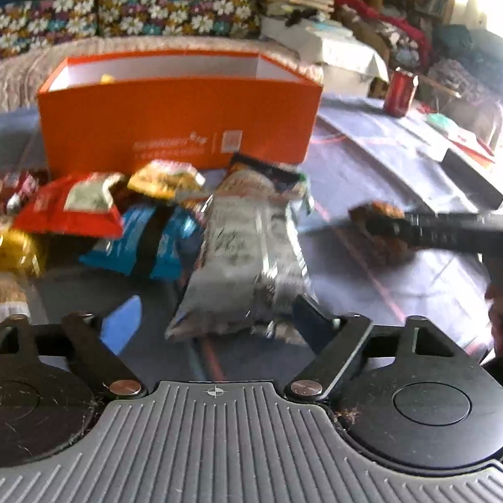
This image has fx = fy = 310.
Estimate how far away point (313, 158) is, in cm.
37.5
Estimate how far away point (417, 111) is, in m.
1.118
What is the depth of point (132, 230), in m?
0.210
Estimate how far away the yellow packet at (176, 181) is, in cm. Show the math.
Actual span ~ 6.1 cm
Edge pixels: (132, 175), (203, 185)
Apparent span = sqrt((203 - 132)**2 + (185 - 175)**2) = 72 px
Depth = focal length * actual span / apparent span = 310 * 6.1 / 72 = 26.3 cm
